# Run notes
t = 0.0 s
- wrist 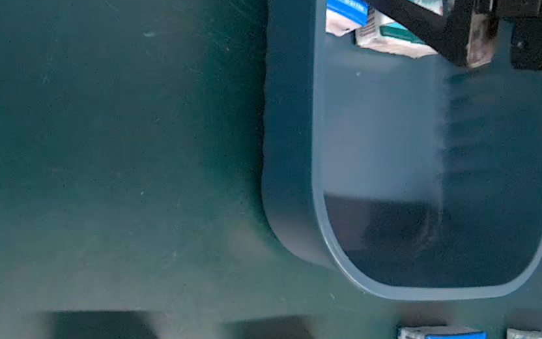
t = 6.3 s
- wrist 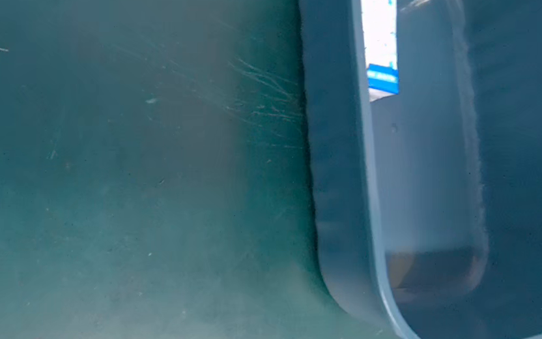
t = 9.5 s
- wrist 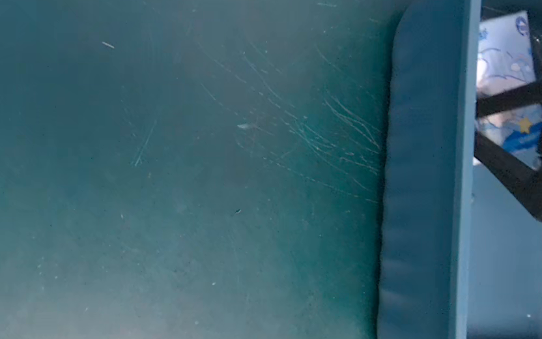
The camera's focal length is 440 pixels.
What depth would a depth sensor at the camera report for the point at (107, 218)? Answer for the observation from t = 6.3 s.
I'd say 0.208 metres.

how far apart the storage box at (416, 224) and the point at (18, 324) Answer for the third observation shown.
Somewhere around 0.190 metres.

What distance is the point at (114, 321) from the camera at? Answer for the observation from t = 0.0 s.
Looks like 0.200 metres.

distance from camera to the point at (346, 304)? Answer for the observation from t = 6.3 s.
Its depth is about 0.252 metres.

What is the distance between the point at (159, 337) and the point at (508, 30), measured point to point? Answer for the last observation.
I'd say 0.251 metres.

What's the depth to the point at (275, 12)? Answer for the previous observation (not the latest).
Estimated at 0.266 metres.

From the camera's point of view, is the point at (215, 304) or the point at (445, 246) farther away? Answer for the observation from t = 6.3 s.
I think the point at (445, 246).

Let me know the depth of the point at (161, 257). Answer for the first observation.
I'd estimate 0.214 metres.

